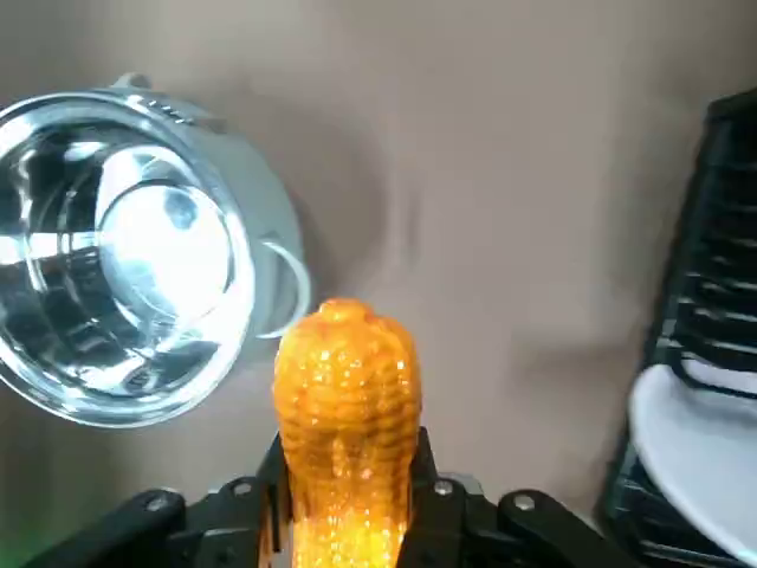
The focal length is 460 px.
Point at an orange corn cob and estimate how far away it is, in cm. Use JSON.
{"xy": [348, 383], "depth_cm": 11.2}
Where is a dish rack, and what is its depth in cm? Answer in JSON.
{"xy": [703, 328], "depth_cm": 37.6}
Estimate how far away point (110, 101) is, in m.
0.32
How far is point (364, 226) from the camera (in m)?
0.43
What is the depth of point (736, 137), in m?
0.36
